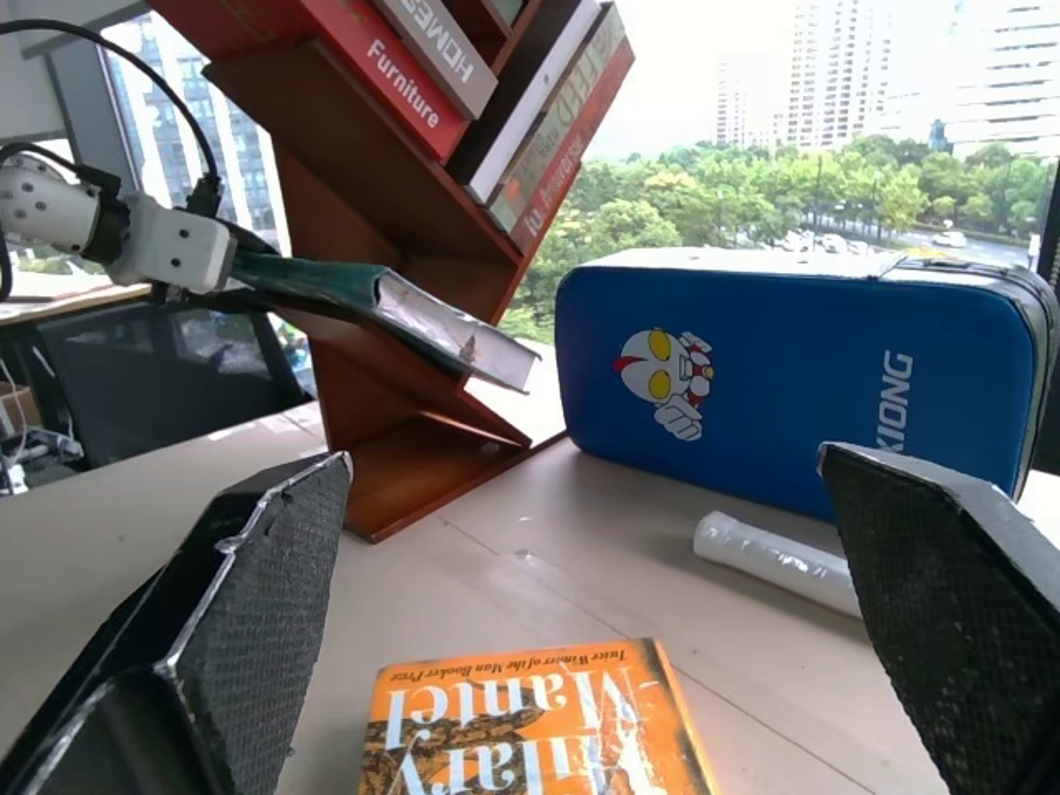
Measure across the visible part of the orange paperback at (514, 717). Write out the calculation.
Actual span ≈ 14.2 cm
Edges: (371, 717), (686, 717)
Span in the image = 686 - 371 = 315 px
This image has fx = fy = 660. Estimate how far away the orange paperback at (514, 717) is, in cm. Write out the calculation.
Distance from the camera = focal length * actual span / span in the image = 660 * 14.2 / 315 = 29.8 cm
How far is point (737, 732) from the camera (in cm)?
30.5
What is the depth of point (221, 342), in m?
1.099
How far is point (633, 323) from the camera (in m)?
0.494
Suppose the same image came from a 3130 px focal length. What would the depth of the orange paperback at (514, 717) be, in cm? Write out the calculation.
Distance from the camera = focal length * actual span / span in the image = 3130 * 14.2 / 315 = 141.1 cm
